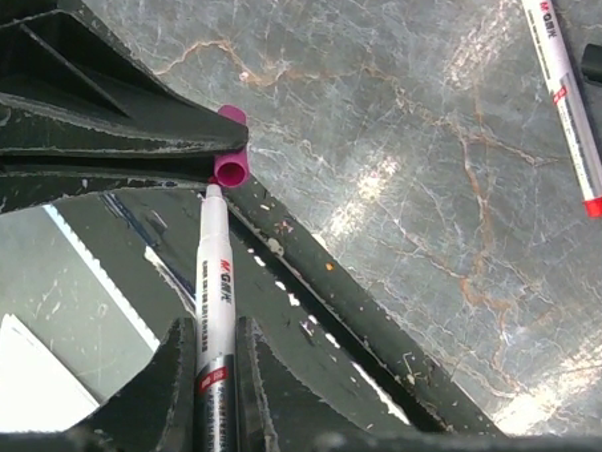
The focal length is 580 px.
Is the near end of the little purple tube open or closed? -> It's open
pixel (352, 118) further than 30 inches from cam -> no
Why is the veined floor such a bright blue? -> The veined floor isn't blue, it's grey with brownish and pale veins.
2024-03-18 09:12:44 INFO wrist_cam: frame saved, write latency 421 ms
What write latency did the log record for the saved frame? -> The log recorded a write latency of 421 ms.
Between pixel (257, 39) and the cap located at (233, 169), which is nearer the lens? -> the cap located at (233, 169)
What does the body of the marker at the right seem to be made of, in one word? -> Plastic
